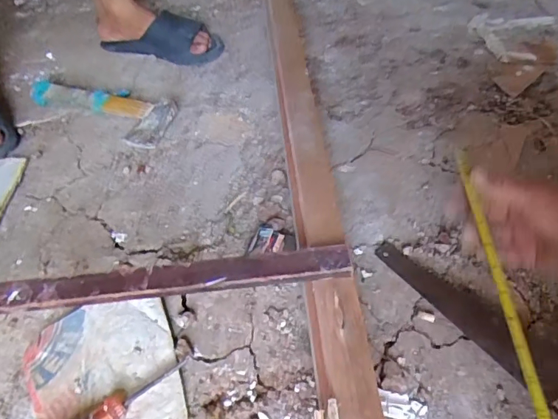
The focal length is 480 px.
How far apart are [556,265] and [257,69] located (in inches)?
29.28

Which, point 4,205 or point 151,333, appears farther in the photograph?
point 4,205

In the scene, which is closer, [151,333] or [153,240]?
[151,333]

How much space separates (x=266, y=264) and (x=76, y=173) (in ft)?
1.543

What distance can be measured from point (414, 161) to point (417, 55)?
0.354m

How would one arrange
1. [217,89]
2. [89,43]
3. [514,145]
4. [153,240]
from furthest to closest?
[89,43]
[217,89]
[514,145]
[153,240]

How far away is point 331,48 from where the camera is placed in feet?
3.480

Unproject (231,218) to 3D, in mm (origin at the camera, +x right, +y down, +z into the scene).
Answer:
(-74, 14, 762)

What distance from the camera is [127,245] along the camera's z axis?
0.728 meters

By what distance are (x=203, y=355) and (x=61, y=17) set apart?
0.996 m

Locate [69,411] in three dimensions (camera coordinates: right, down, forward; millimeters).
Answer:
(-241, 232, 561)

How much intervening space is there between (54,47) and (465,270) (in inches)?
39.21

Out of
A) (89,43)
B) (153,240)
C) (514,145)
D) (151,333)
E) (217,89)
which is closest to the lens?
(151,333)

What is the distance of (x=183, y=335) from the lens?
2.041ft

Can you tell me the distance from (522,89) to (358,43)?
0.360 m

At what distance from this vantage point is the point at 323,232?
1.901 feet

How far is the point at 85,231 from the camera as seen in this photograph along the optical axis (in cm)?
75.8

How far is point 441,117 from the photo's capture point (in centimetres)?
88.3

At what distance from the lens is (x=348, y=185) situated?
0.769 metres

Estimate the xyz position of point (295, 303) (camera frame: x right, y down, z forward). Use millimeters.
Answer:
(23, 129, 657)

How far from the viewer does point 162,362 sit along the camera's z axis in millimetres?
595

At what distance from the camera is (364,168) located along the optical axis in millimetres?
797

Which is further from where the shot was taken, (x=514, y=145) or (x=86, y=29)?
(x=86, y=29)
